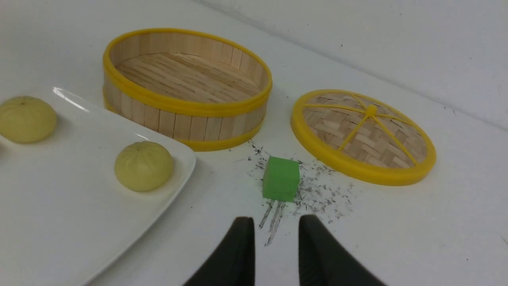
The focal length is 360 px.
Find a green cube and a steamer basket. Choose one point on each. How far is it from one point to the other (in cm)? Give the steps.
Green cube: at (281, 177), depth ≈ 38.8 cm
Steamer basket: at (187, 82), depth ≈ 51.9 cm
Gap across the image ≈ 18.0 cm
Depth gap = 51.9 - 38.8 = 13.1 cm
Straight-line distance = sqrt(gap across the image^2 + depth gap^2) = sqrt(18.0^2 + 13.1^2) = 22.3 cm
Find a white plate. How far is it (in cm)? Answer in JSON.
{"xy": [74, 219], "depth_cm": 32.4}
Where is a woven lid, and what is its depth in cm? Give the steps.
Position in the image: (358, 135)
Edges: (294, 107), (431, 168)
Apparent span = sqrt((431 - 294)^2 + (168 - 107)^2) = 150 px
True span ≈ 20.9 cm
Distance from the camera = focal length * true span / apparent span = 360 * 20.9 / 150 = 50.2 cm
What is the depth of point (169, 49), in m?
0.570
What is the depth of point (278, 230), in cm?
37.0
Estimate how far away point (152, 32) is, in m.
0.539
